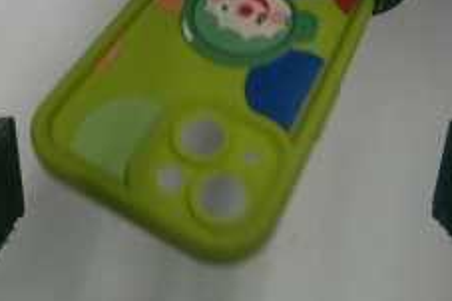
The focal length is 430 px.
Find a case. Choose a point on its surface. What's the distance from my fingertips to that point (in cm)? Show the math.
Where the fingertips would meet: pixel (226, 134), depth ≈ 11.4 cm
Case: pixel (206, 94), depth ≈ 12.8 cm
Ahead = object depth - fingertip depth = 12.8 - 11.4 = 1.4 cm
Right of the fingertips ≈ -0.5 cm
Down from the fingertips ≈ -1.1 cm
Total distance = √(ahead² + right² + down²) = √(1.4² + (-0.5)² + (-1.1)²) = 1.8 cm
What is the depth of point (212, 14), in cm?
14.4
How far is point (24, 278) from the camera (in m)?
0.191
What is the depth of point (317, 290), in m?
0.186
